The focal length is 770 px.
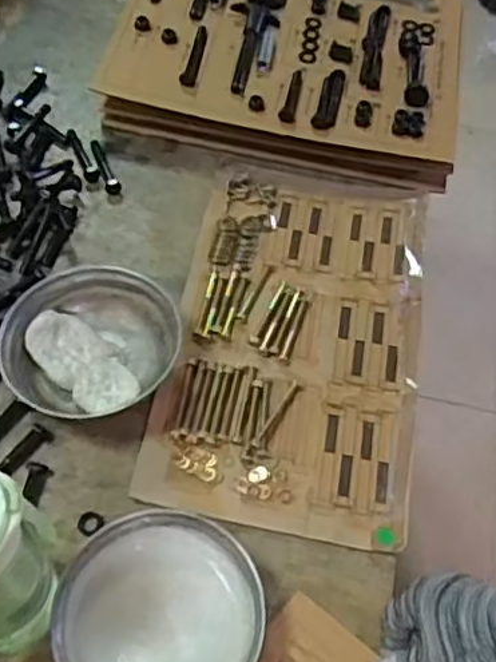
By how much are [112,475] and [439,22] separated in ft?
2.27

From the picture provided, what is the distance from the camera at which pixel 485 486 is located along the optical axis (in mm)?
1488

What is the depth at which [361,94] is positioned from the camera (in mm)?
847

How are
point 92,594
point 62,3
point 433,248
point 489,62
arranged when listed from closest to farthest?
point 92,594 → point 62,3 → point 433,248 → point 489,62

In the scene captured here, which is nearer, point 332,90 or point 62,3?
point 332,90

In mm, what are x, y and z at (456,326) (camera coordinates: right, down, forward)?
(451, -9, 1653)

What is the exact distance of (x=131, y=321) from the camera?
69.4 centimetres

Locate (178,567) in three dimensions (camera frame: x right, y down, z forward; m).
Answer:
(-0.052, 0.178, 0.580)

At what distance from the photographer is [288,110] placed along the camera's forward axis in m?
0.82

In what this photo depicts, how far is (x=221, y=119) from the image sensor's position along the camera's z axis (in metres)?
0.82

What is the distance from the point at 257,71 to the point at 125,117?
0.16 meters

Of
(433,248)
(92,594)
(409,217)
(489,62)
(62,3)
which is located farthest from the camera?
(489,62)

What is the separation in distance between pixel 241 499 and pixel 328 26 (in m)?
0.60

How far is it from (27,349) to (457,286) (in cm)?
124.6

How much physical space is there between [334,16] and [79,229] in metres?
0.42

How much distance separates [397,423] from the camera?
67.8cm

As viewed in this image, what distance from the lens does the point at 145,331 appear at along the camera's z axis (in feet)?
2.27

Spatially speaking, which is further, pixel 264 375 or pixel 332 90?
pixel 332 90

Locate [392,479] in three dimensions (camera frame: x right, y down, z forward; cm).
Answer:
(12.3, 12.6, 65.3)

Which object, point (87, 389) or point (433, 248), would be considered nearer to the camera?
point (87, 389)

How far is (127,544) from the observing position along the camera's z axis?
581 millimetres

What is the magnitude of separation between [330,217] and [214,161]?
0.482 ft

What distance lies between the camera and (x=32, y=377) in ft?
2.19
